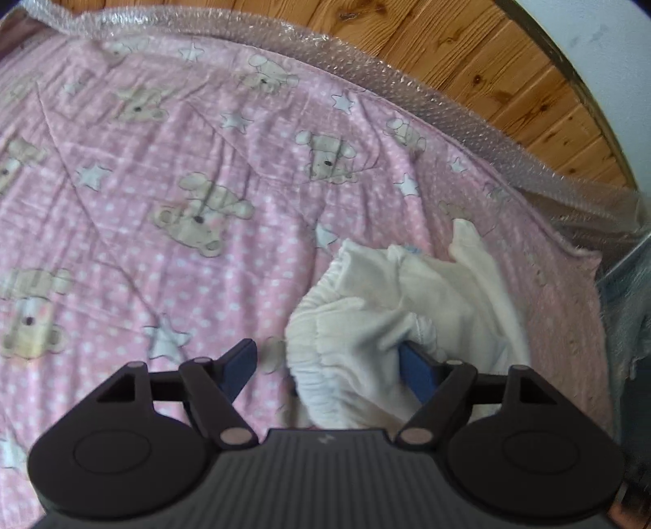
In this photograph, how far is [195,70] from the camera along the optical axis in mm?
230

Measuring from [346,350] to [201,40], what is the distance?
1.143 feet

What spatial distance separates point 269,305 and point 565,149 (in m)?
0.511

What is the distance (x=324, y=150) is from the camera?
256 mm

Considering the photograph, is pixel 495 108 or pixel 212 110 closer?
pixel 212 110

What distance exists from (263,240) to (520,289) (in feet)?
1.012

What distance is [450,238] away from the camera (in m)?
0.288

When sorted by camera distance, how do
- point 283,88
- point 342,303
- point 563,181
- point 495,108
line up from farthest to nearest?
point 563,181
point 495,108
point 283,88
point 342,303

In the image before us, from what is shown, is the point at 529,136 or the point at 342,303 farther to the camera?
the point at 529,136

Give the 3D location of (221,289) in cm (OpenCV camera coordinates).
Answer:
(-6.2, 0.5, 17.4)

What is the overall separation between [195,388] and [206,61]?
31.6cm

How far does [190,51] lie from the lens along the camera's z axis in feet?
0.764

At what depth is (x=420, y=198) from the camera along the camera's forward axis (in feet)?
0.944

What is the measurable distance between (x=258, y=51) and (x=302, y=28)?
0.056 metres

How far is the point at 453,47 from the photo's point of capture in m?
0.261

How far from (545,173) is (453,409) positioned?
0.496 metres

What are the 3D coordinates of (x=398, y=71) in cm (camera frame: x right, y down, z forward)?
(8.5, -25.0, 29.5)

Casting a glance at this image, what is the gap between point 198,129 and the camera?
0.208m

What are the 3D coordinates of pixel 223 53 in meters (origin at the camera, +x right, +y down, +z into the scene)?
(-0.111, -0.244, 0.248)

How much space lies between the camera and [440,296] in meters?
0.171

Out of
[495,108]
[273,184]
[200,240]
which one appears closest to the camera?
[200,240]

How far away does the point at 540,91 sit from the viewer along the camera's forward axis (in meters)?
0.280

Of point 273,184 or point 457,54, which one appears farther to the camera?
point 457,54
